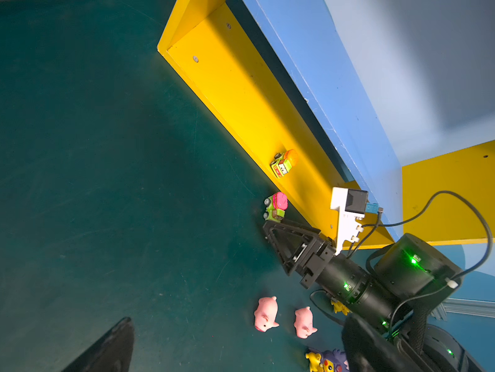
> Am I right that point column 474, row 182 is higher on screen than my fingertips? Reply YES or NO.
YES
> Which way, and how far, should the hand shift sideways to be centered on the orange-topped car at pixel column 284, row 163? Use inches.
right: 3.1 in
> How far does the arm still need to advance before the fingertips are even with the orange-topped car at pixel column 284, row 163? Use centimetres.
29.2 cm
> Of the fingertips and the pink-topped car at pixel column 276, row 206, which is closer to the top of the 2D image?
the pink-topped car at pixel column 276, row 206
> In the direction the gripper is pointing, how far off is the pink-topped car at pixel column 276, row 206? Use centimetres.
24.2 cm
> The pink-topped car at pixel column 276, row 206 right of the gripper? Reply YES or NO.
YES
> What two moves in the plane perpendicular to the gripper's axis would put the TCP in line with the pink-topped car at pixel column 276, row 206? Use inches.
right: 2.4 in, then down: 3.0 in
